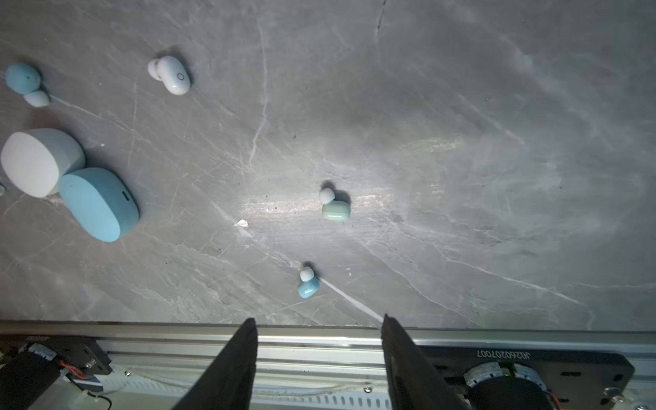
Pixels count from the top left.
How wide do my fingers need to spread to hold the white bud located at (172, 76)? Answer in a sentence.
Width-wise, the white bud located at (172, 76) comes in at 17 millimeters.
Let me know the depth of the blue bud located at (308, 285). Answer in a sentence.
The blue bud located at (308, 285) has a depth from the camera of 206 millimeters.
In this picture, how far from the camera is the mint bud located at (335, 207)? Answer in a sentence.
The mint bud located at (335, 207) sits 170 millimeters from the camera.
